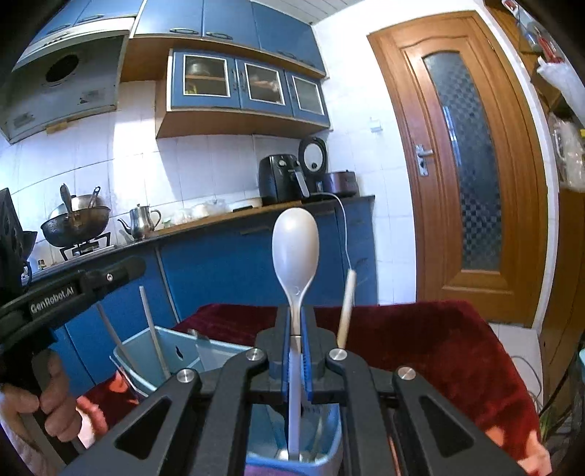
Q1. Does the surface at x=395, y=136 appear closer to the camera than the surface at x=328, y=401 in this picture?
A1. Nope.

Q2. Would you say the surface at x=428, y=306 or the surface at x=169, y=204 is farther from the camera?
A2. The surface at x=169, y=204 is the farther one.

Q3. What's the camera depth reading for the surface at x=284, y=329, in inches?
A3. 4 inches or so.

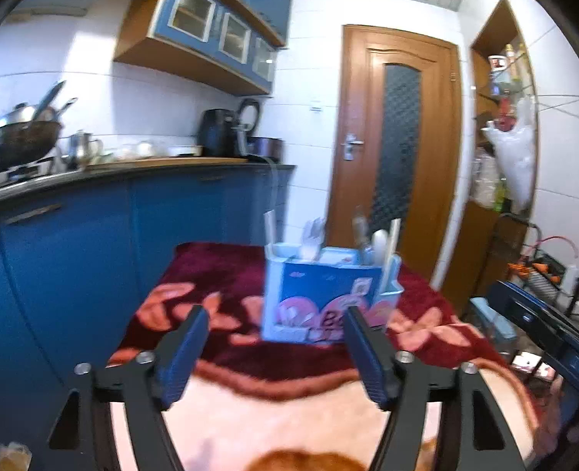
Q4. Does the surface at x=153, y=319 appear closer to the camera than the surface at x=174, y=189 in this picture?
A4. Yep.

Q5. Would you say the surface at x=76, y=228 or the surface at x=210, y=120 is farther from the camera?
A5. The surface at x=210, y=120 is the farther one.

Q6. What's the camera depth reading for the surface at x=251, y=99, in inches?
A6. 56 inches or so.

